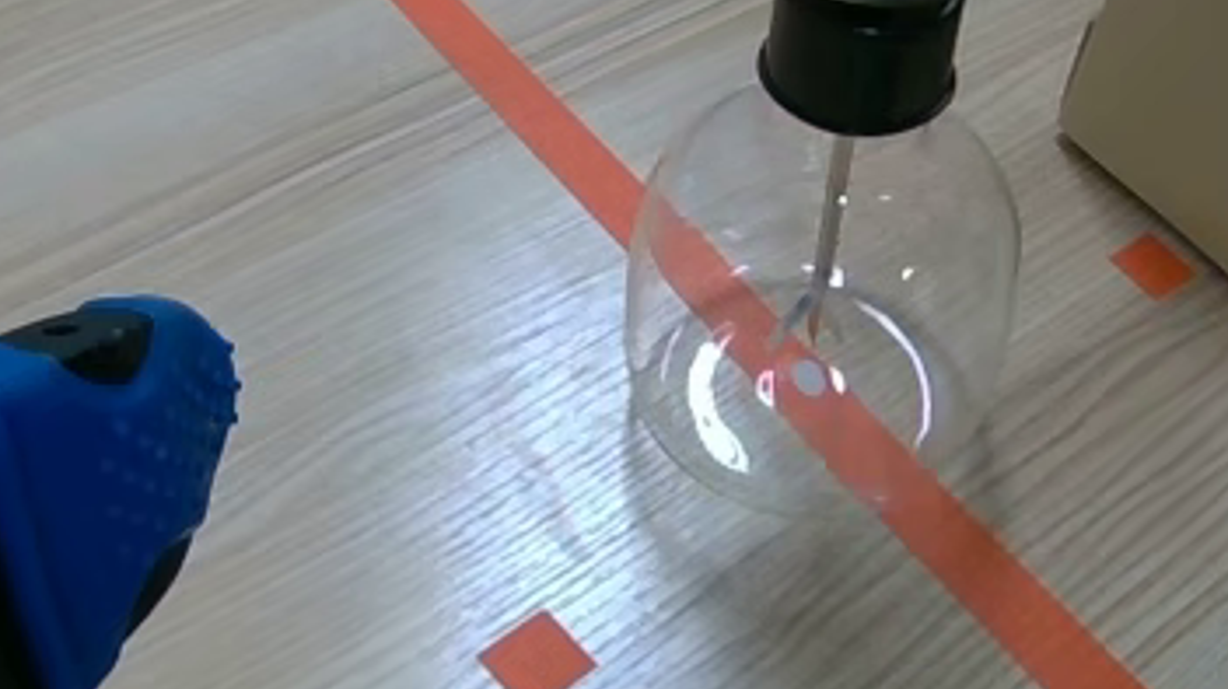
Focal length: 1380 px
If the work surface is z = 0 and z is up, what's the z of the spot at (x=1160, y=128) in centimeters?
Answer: It's 2.8 cm up.
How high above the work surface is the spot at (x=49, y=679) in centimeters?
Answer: It's 21.5 cm up.
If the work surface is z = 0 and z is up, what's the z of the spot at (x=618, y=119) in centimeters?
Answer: Its height is 0.0 cm.
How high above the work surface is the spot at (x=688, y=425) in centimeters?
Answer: It's 2.4 cm up.
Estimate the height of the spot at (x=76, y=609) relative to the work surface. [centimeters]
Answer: It's 21.6 cm up.
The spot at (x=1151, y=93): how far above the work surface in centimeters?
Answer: It's 3.6 cm up.
